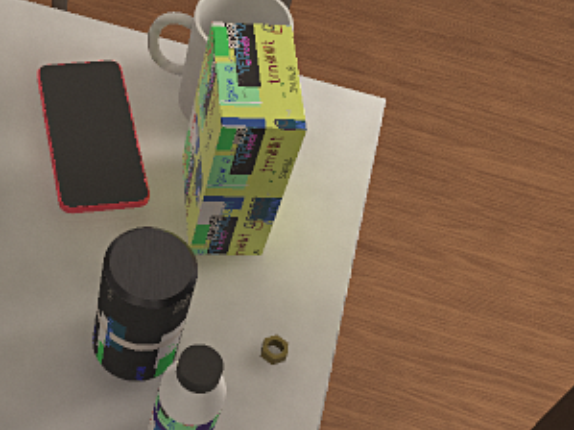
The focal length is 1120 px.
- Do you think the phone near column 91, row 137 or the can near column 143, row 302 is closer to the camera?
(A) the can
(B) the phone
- (A)
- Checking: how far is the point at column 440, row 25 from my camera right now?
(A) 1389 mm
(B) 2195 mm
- (B)
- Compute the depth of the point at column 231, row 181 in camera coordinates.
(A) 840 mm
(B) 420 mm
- (A)
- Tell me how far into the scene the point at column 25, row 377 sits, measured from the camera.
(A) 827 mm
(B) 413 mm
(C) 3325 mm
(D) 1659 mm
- (A)
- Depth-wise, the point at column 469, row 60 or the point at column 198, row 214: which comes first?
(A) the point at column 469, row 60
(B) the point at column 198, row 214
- (B)
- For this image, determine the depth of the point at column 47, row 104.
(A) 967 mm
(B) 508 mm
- (A)
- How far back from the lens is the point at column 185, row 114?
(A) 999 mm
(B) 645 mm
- (A)
